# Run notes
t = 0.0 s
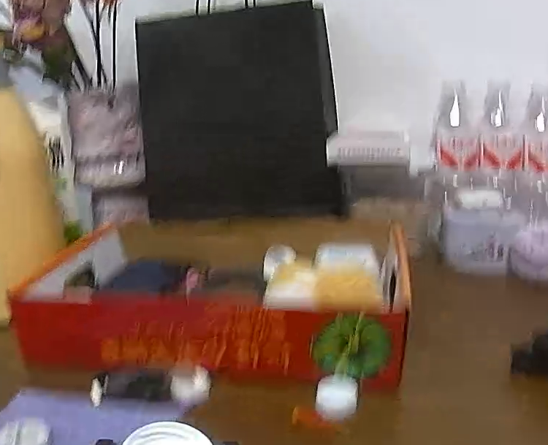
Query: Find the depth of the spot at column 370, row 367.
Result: Approx. 38.0cm.
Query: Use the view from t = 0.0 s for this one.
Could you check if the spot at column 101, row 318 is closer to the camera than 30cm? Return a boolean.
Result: False
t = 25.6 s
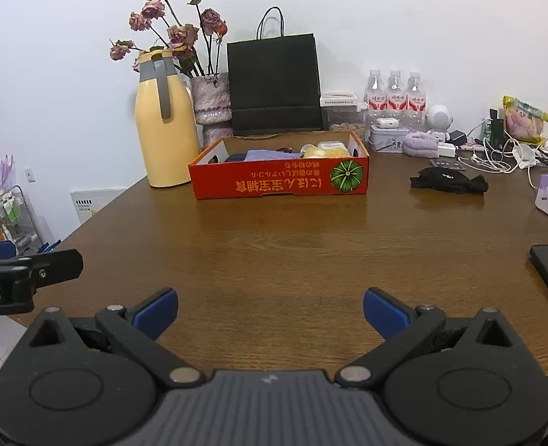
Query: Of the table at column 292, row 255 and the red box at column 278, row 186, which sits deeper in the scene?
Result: The red box.
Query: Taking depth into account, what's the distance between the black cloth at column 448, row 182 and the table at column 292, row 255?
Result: Approx. 34.4cm.
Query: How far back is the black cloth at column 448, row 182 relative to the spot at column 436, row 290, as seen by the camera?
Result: Approx. 19.4cm.
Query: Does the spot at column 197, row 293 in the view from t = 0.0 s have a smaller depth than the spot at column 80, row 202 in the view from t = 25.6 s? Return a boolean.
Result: True
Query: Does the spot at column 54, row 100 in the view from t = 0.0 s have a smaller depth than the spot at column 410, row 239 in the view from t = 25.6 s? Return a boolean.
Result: False
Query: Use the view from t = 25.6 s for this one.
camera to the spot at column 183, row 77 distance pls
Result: Approx. 77.4cm.
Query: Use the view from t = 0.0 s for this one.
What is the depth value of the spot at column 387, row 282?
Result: Approx. 52.4cm.
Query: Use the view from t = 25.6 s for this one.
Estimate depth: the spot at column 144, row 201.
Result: Approx. 58.8cm.
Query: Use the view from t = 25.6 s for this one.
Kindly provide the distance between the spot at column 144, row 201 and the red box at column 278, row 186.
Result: Approx. 29.8cm.
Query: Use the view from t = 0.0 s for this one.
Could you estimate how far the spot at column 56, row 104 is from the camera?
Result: Approx. 73.9cm.
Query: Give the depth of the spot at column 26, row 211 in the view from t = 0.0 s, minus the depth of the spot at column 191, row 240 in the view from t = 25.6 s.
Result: 10.3cm.
